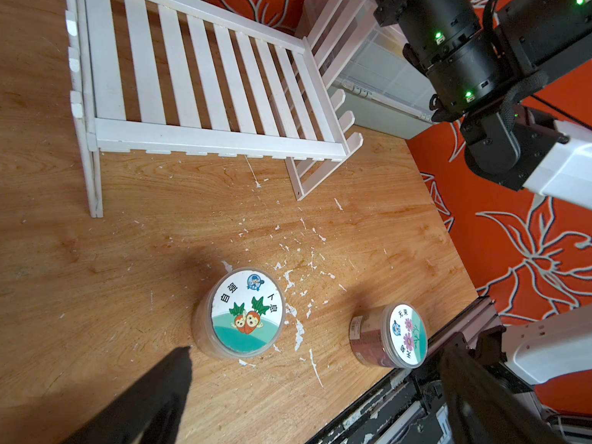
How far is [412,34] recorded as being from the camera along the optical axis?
0.225 metres

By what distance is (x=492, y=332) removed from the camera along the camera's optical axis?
439mm

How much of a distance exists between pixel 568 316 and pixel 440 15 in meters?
0.423

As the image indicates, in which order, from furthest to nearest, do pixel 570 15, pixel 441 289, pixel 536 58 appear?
pixel 441 289
pixel 536 58
pixel 570 15

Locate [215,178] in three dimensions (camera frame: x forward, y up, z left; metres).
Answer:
(0.403, 0.064, 0.122)

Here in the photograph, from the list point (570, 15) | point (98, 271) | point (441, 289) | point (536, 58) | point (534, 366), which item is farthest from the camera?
point (441, 289)

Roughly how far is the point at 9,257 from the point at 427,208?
0.769m

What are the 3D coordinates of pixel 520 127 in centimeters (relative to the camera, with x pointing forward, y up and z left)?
(21.9, 8.1, -20.6)

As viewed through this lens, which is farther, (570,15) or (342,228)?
(342,228)

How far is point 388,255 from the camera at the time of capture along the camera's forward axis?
21.18 inches

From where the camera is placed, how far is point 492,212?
2.155 ft

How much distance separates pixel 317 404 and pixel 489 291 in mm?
607

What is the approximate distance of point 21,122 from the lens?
1.014 ft

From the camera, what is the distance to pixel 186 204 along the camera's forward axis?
1.203 feet

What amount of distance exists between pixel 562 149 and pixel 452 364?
24.2 cm

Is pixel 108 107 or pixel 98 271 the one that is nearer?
pixel 108 107

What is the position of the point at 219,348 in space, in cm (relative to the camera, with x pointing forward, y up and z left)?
(25.0, -11.0, 7.0)

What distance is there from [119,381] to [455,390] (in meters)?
0.308

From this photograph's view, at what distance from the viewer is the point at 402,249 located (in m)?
0.567

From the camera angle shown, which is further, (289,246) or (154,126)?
(289,246)

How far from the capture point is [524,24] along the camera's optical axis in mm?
187

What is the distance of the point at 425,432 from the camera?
16.74 inches

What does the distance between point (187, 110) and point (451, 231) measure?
30.23 inches
